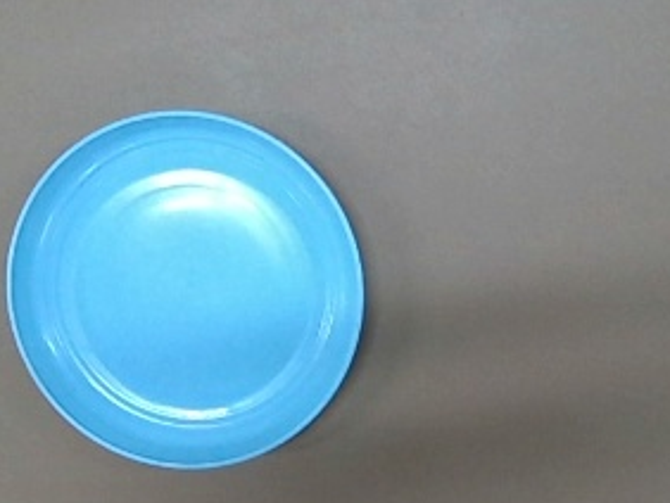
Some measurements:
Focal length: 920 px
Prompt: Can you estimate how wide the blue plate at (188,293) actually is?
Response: around 20.2 centimeters

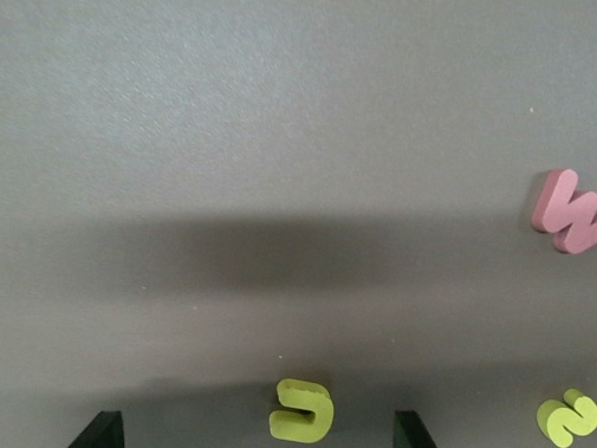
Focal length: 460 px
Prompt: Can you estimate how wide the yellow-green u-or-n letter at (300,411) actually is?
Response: around 2.3 centimeters

